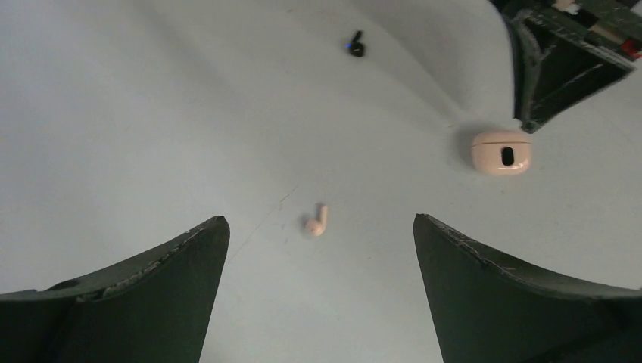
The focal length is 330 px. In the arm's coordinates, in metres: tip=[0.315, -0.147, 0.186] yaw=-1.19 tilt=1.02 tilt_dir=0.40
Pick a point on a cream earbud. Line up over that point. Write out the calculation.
Cream earbud: at (315, 227)
Going straight down, the gripper lands at: (326, 226)
Error right in the picture ≈ -0.011 m
Error up in the picture ≈ 0.000 m
Picture right, in the arm's axes = (cos(yaw), sin(yaw)) = (cos(-1.19), sin(-1.19)) = (0.372, -0.928)
Picture up, in the arm's axes = (-sin(yaw), cos(yaw)) = (0.928, 0.372)
Move = error right × picture right + error up × picture up = -0.011 × (0.372, -0.928) + 0.000 × (0.928, 0.372) = (-0.004, 0.010) m
New position = tip + move = (0.315, -0.147) + (-0.004, 0.010) = (0.311, -0.137) m
Length of the move = √((-0.004)² + 0.010²) = 0.011 m
Already lined up (within 0.02 m)? 0.011 < 0.02, so yes
